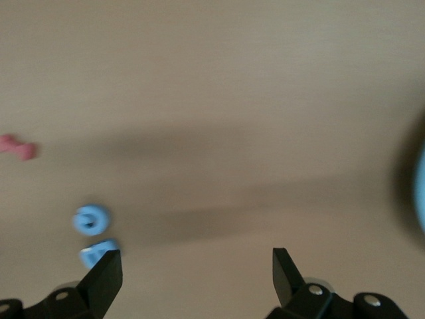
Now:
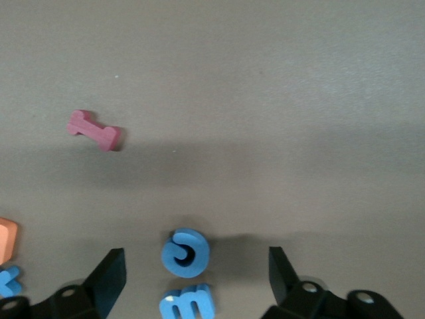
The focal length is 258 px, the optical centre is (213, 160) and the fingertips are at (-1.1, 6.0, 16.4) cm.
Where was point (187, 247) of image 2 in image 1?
[91, 215]
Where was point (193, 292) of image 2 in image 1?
[100, 244]
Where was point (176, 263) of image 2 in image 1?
[85, 226]
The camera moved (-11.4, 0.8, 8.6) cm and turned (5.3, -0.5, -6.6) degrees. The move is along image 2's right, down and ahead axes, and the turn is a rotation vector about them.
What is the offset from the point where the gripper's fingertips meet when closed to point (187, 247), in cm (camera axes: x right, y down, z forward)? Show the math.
Match in image 1: (91, 215)
Lens distortion: small
With the camera's turn undone = (91, 215) rotated by (-5.3, 0.5, 6.6) degrees = (84, 225)
Shift in x = 84 - 187 = -103 px
Pixels from centre = 84 - 213 = -129 px
Depth = (focal length * move right - pixels from centre * move ahead) / shift = (258 * (-11.4) - (-129) * 8.6) / (-103) = (-2941.2 - (-1109.4)) / (-103) = -1831.8 / (-103) = 17.8 cm
Right of the camera = (x - centre x) * depth / focal length = (187 - 213) * 17.8 / 258 = -1.8 cm
Down from the camera = (y - centre y) * depth / focal length = (247 - 160) * 17.8 / 258 = 6.0 cm
Offset = (right, down, depth) - fingertips = (-1.8, 6.0, 17.8) - (-1.1, 6.0, 16.4) = (-0.7, 0.0, 1.4) cm
Between the fingers? maybe
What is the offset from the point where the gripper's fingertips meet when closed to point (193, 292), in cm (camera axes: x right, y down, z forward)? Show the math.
Match in image 1: (100, 244)
Lens distortion: small
With the camera's turn undone = (100, 244) rotated by (-5.3, 0.5, 6.6) degrees = (88, 257)
Shift in x = 88 - 193 = -105 px
Pixels from centre = 88 - 213 = -125 px
Depth = (focal length * move right - pixels from centre * move ahead) / shift = (258 * (-11.4) - (-125) * 8.6) / (-105) = (-2941.2 - (-1075)) / (-105) = -1866.2 / (-105) = 17.8 cm
Right of the camera = (x - centre x) * depth / focal length = (193 - 213) * 17.8 / 258 = -1.4 cm
Down from the camera = (y - centre y) * depth / focal length = (292 - 160) * 17.8 / 258 = 9.1 cm
Offset = (right, down, depth) - fingertips = (-1.4, 9.1, 17.8) - (-1.1, 6.0, 16.4) = (-0.3, 3.1, 1.4) cm
Between the fingers? no
